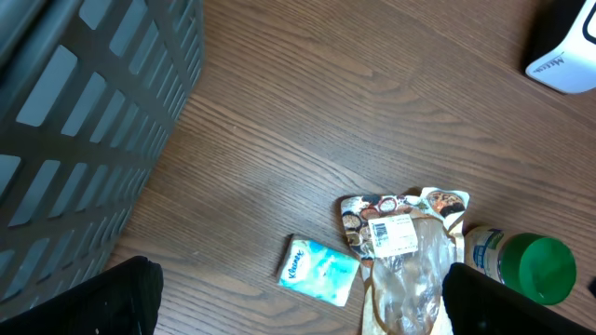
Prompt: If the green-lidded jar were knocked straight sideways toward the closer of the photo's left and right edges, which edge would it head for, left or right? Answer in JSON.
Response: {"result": "right"}

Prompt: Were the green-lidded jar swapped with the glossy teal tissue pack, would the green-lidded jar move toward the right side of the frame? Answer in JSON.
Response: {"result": "no"}

